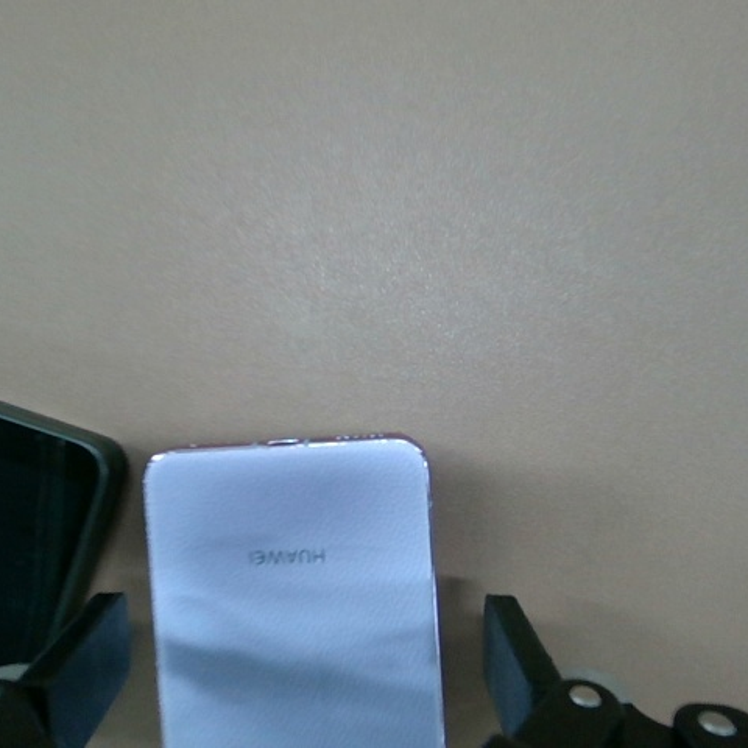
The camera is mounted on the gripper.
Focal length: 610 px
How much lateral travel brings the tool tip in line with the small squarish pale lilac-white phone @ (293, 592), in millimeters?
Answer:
Roughly 2 millimeters left for the small squarish pale lilac-white phone @ (293, 592).
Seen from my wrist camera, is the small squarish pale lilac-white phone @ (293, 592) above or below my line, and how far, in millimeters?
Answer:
Jog 13 millimeters up.
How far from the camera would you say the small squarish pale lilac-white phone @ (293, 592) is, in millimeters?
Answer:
It's roughly 144 millimeters from the lens.
